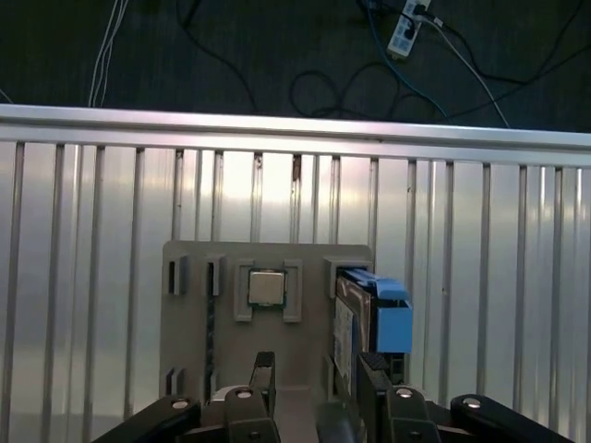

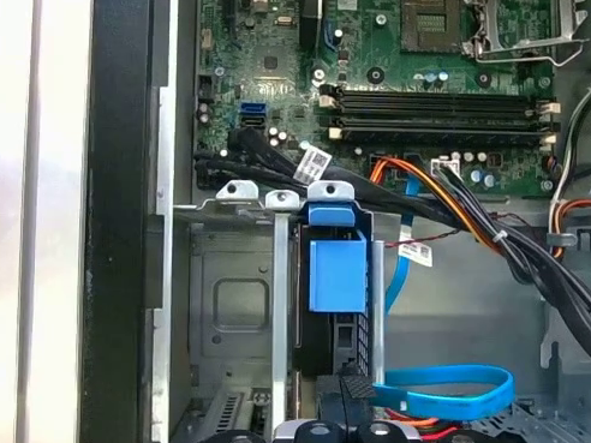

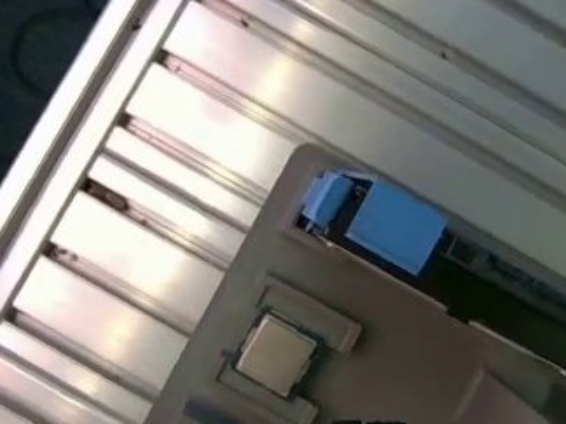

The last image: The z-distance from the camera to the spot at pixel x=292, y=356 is 35.3cm.
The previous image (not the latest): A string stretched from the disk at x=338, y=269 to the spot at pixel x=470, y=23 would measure 23.9cm.
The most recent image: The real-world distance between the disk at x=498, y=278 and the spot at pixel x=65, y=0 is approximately 116.9cm.
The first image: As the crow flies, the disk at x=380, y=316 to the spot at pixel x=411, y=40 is 126.8cm.
